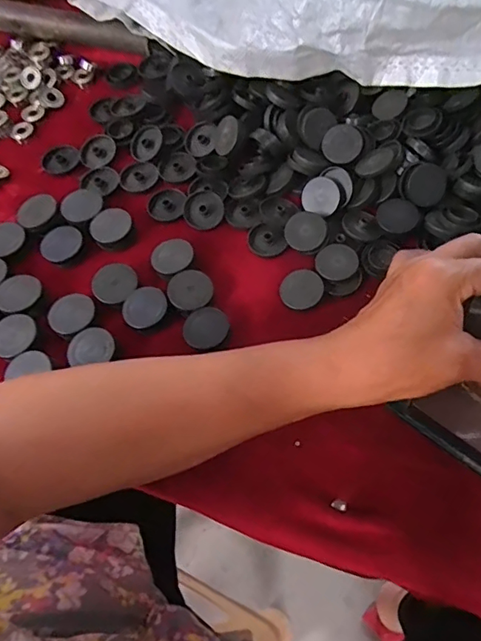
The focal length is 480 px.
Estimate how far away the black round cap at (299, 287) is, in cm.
36.3
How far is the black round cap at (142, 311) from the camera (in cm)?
35.9
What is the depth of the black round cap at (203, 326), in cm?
34.8
